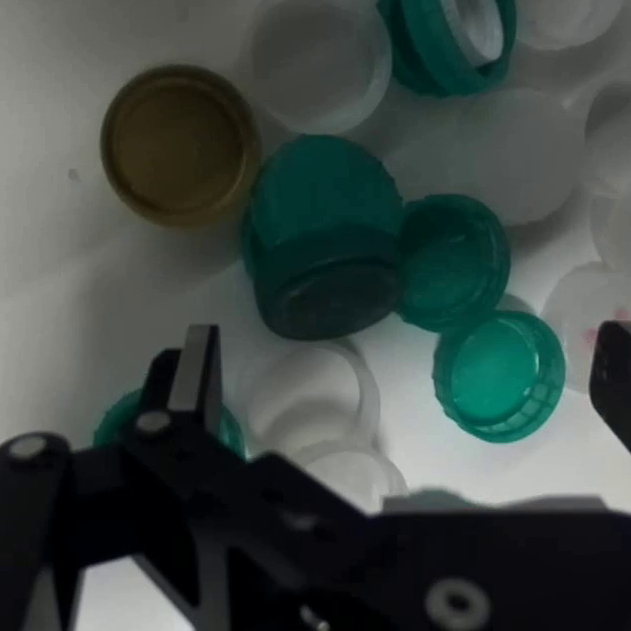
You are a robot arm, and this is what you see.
<question>Relative to the photo, should the brown-gold lid be pushed down or up so it arrives at the teal cap @ (500, 359)?</question>
<answer>down</answer>
<question>Hey, quick question: would the teal cap @ (500, 359) be too wide for the gripper if the fingers open to 3 cm? Reply YES or NO.</question>
<answer>YES</answer>
<question>relative to the brown-gold lid, is the teal cap @ (500, 359) left or right in the picture?</question>
<answer>right</answer>
<question>Is the brown-gold lid too wide for the robot's fingers, which open to 8.1 cm? Reply YES or NO.</question>
<answer>NO</answer>
